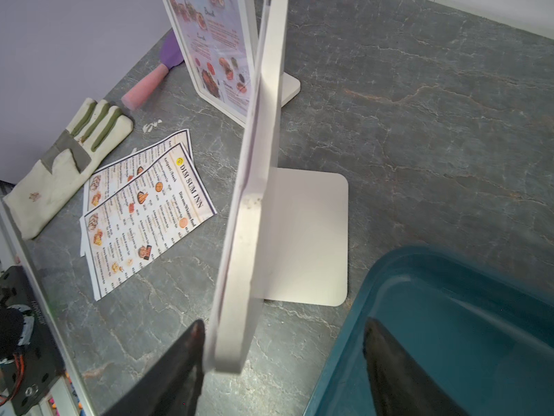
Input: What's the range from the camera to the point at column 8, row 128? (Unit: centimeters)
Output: 44.2 centimeters, roughly.
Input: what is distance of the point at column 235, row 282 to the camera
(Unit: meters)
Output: It's roughly 0.074 meters from the lens.
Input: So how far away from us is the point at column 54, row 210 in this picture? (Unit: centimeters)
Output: The point at column 54, row 210 sits about 40.5 centimeters away.
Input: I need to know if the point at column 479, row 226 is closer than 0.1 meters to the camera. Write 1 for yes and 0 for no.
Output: 0
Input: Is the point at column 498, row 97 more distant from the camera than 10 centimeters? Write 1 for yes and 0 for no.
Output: 1
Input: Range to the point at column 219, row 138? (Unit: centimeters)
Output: Maybe 36.7 centimeters.
